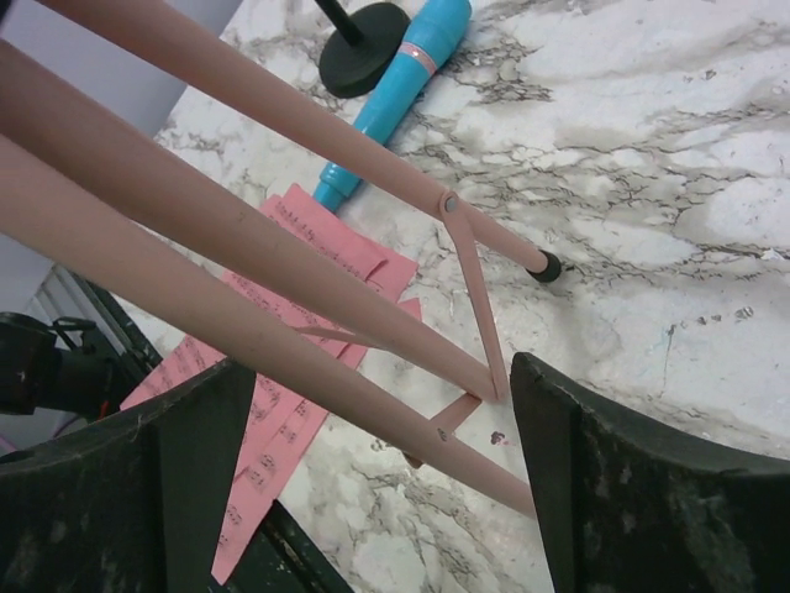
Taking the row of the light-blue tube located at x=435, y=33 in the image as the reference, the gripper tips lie below it.
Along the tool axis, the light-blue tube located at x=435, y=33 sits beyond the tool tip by 36.2 cm.
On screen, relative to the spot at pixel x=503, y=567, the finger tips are higher.
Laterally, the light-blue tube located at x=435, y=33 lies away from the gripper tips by 3.9 cm to the right.
